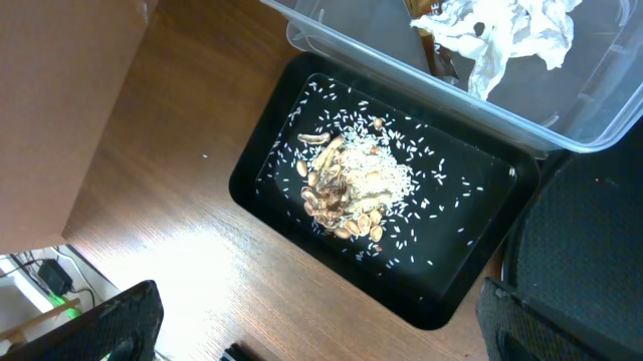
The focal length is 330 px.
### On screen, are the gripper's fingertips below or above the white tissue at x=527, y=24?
Below.

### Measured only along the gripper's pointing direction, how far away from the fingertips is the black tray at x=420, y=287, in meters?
0.187m.

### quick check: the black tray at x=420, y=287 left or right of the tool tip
Right.

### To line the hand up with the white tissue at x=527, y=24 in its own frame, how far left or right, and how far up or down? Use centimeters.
17.8cm to the right, 7.2cm up.

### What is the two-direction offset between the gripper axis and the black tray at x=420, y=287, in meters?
0.103m to the right, 0.178m down.

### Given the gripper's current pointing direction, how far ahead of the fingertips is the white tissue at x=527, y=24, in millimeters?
240mm.

